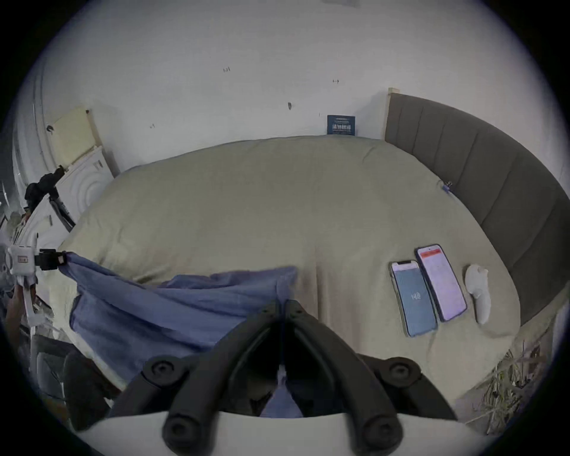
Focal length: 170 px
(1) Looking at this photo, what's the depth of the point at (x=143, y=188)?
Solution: 60.7 centimeters.
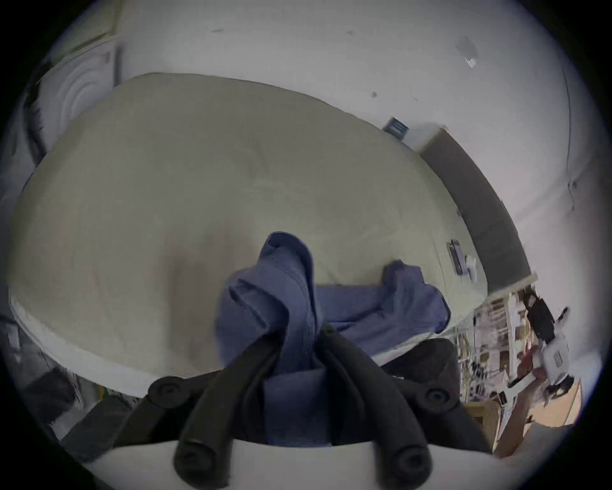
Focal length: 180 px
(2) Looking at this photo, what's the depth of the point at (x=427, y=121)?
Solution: 93.1 centimeters.
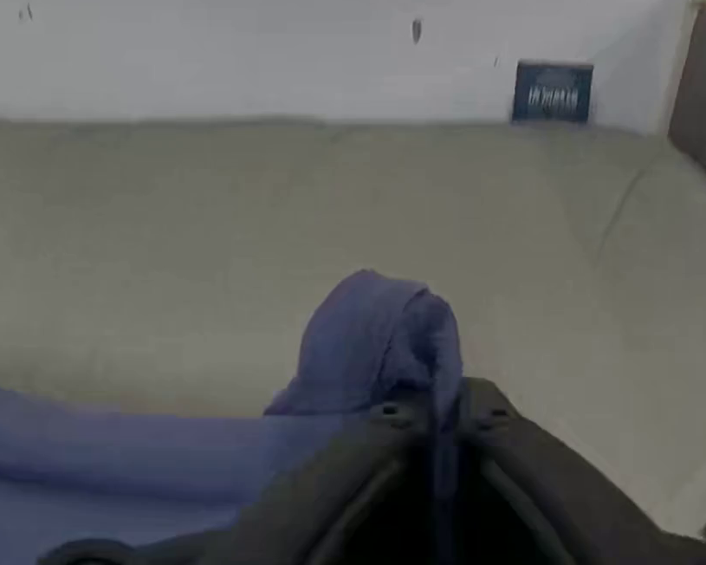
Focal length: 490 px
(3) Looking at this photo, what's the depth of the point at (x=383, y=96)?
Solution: 102.6 centimeters.
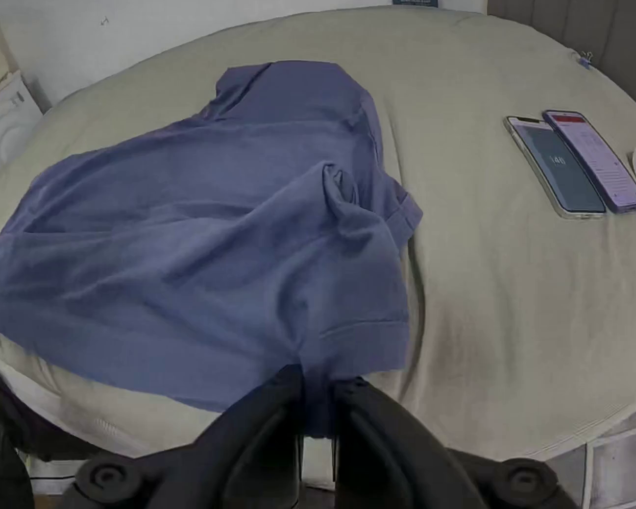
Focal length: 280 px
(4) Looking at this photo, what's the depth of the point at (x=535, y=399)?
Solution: 12.0 centimeters.
